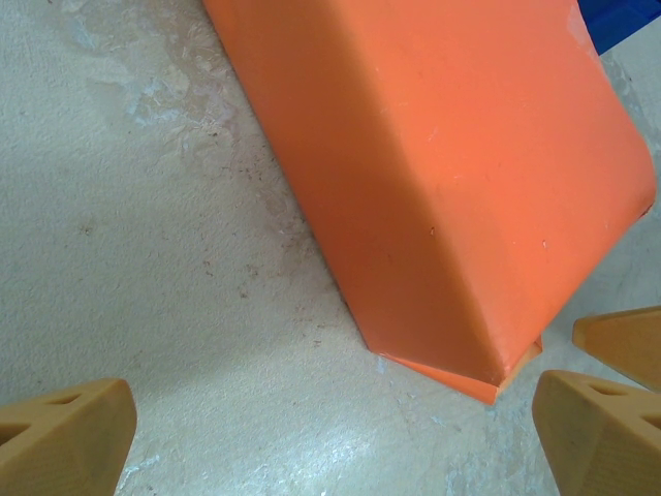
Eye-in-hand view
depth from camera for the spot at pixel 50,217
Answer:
129 millimeters
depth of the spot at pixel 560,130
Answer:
158 millimeters
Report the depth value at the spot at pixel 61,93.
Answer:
137 millimeters
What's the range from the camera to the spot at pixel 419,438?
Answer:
189 millimeters
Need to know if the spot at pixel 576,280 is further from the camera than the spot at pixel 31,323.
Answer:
yes
